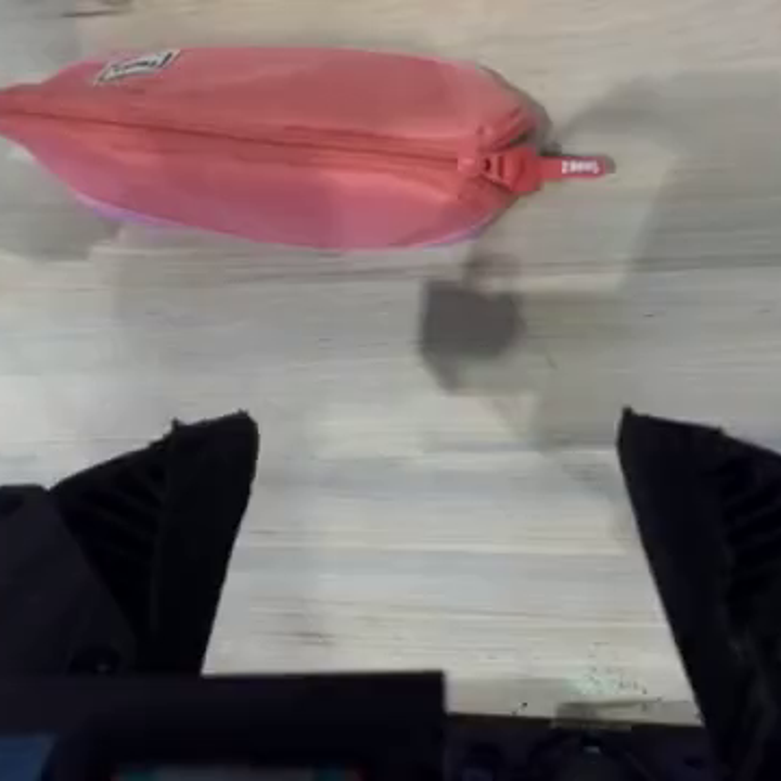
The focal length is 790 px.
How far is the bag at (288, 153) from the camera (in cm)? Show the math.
Actual size ≈ 8.1 cm
Endpoints: (284, 241), (293, 48)
Size in pixels = sqrt((293 - 284)^2 + (241 - 48)^2) = 193 px
Distance from the camera = focal length * actual size / size in pixels = 790 * 8.1 / 193 = 33.2 cm
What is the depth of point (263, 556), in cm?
44.3
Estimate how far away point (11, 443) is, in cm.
45.4
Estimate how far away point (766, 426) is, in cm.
38.2
